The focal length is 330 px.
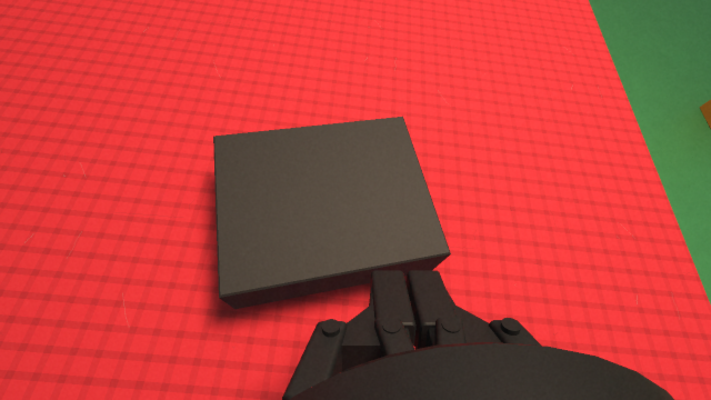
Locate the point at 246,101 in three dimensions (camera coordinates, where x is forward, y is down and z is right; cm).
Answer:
(21.2, -6.3, -7.0)

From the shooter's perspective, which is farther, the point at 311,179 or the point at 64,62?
the point at 64,62

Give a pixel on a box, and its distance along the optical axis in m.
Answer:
(320, 210), 0.150 m

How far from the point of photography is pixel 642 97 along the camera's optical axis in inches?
52.96

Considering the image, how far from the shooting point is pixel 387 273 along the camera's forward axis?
104 mm

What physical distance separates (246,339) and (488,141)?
0.182 meters

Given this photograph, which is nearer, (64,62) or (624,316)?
(624,316)

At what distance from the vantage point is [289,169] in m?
0.158

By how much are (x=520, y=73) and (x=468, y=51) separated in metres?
0.042

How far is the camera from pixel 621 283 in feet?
0.592

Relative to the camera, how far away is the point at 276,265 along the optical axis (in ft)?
0.449

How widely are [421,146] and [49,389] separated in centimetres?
21.3

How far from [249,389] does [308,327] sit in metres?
0.034

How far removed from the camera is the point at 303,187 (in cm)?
15.5

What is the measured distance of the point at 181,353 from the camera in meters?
0.145

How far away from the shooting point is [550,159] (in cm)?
21.5

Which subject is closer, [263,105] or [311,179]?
[311,179]

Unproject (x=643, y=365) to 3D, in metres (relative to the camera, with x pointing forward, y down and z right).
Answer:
(0.162, 0.081, 0.141)
